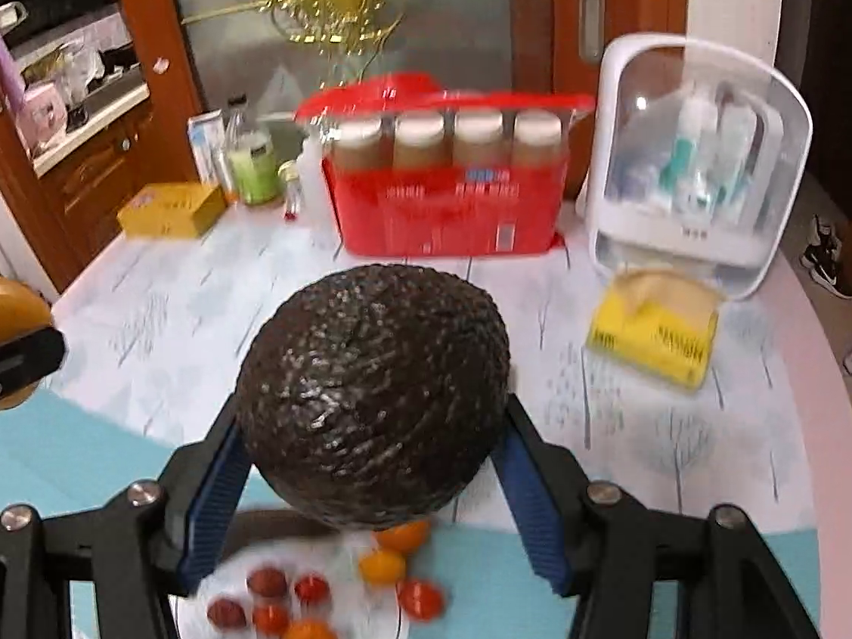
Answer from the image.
Side to side, the width of the red basket at [447, 214] is about 11.6 inches.
Of the red basket at [447, 214] and the green-labelled bottle at [252, 172], the lower depth value goes to the red basket.
The range from the camera to the yellow packet at [655, 339] is 15.3 inches.
